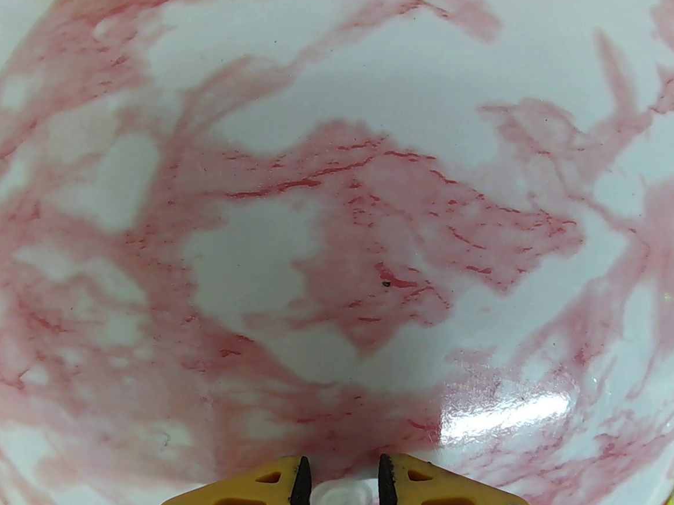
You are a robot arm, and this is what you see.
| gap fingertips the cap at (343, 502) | 0.015 m |
